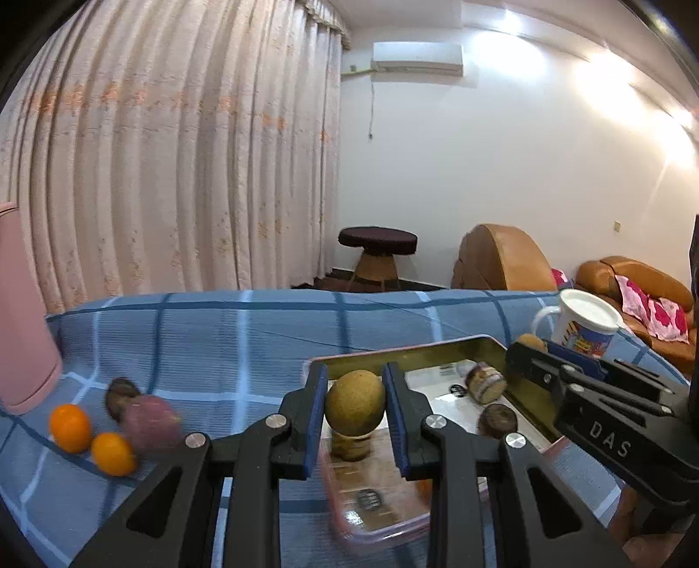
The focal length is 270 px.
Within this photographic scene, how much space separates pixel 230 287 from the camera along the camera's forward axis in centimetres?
129.5

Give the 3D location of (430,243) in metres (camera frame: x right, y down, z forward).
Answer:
(0.733, -0.539, 2.390)

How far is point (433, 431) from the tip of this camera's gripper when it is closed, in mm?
64

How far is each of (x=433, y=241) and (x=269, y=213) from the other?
4.953 ft

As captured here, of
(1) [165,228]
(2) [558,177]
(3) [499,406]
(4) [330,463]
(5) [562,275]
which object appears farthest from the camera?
(2) [558,177]

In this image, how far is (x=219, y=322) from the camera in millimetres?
257

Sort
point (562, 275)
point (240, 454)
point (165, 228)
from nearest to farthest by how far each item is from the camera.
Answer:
point (240, 454) → point (165, 228) → point (562, 275)

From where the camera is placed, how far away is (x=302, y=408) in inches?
3.42

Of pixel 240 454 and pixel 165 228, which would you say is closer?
pixel 240 454

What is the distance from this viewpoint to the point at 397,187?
2.27 meters

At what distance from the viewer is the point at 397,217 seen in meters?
2.39

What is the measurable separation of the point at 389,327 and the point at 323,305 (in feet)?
0.24

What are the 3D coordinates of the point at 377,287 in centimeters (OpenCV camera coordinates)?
(19.9, -10.4, 209.3)

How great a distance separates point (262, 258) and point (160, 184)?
0.84 m

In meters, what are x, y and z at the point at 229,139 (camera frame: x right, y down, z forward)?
(-0.613, -0.813, 1.070)

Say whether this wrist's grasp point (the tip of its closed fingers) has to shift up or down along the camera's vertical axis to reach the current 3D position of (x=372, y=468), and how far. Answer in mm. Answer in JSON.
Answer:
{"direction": "down", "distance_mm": 87}

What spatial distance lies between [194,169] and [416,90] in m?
2.03

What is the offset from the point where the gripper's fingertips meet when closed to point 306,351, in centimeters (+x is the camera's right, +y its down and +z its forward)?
(-4.5, 1.6, 13.3)

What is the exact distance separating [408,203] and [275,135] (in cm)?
136.0

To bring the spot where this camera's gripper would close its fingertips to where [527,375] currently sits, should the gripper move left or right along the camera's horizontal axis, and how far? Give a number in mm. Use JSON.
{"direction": "right", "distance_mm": 100}

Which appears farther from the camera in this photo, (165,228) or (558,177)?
(558,177)

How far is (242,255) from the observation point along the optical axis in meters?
1.40

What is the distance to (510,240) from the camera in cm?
115.8

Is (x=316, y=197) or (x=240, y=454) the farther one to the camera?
(x=316, y=197)

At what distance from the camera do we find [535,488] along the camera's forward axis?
47mm

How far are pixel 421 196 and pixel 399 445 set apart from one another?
2.46m

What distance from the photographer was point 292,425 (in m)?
0.08
